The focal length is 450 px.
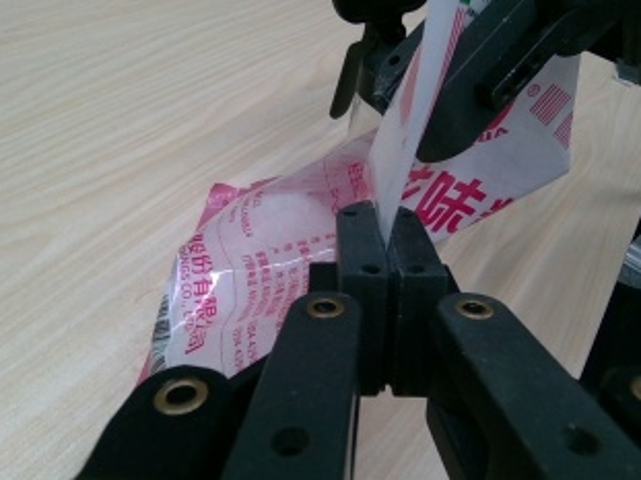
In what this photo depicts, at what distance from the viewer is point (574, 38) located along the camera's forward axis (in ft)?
0.326

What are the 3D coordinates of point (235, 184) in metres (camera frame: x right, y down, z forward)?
(-0.049, -0.032, 0.262)

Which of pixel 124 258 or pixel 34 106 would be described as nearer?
pixel 124 258

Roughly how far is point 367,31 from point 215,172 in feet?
0.378

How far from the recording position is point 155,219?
23.8cm

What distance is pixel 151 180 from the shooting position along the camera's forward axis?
0.840 ft

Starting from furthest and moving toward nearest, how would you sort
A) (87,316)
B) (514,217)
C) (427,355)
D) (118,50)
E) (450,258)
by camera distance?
(118,50) → (514,217) → (450,258) → (87,316) → (427,355)

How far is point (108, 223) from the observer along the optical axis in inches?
9.14

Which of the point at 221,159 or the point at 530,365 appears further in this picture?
the point at 221,159

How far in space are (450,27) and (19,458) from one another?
191mm

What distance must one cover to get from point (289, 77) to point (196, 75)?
0.223ft

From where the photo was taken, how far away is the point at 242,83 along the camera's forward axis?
1.087 feet

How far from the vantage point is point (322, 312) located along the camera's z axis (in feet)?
0.247

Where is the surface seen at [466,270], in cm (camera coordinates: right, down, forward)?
(8.0, 1.7, 24.1)

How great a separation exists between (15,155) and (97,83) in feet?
0.266

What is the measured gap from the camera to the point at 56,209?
0.234 m

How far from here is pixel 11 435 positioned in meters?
0.165
